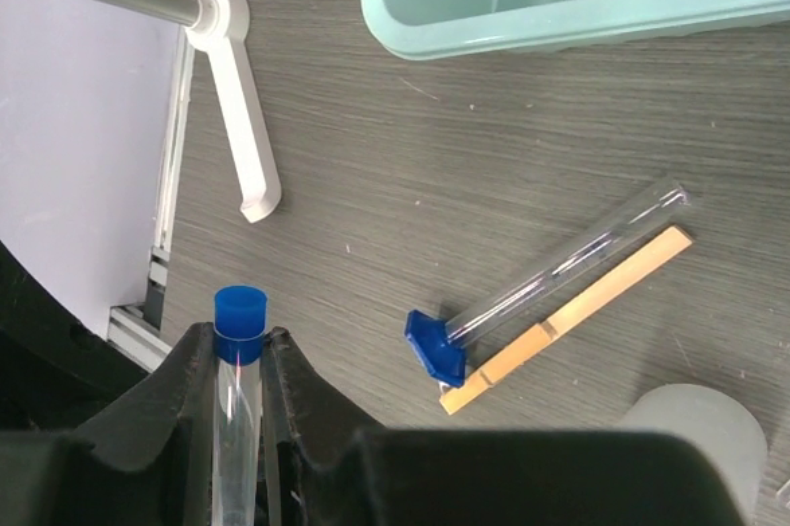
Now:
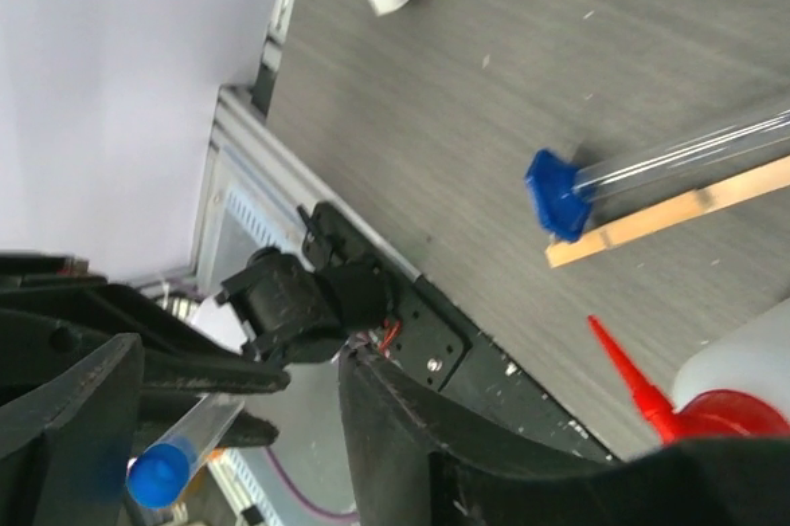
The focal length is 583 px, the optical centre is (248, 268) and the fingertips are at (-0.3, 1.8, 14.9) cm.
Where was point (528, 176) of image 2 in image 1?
[407, 334]
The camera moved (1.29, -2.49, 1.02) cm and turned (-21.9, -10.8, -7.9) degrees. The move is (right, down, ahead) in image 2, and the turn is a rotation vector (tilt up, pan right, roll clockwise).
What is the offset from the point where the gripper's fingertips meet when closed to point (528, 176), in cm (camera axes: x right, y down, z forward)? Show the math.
Same point in image 1: (407, 334)
Lens distortion: small
Corrected for the turn = (407, 334) rotated by (21.9, 10.8, 7.9) degrees = (544, 136)
Parallax in y = 136 - 176 = -40 px
Pixels from centre = 136 - 268 = -132 px
Depth = (focal length * move down - pixels from centre * move ahead) / parallax = (583 * (-2.49) - (-132) * 1.02) / (-40) = (-1451.67 - (-134.64)) / (-40) = -1317.03 / (-40) = 32.9 cm
Right of the camera ~ 16.0 cm
Down from the camera ~ -5.3 cm
Offset = (right, down, depth) - fingertips = (16.0, -5.3, 32.9) - (-0.3, 1.8, 14.9) = (16.3, -7.1, 18.0) cm
Between the fingers? no
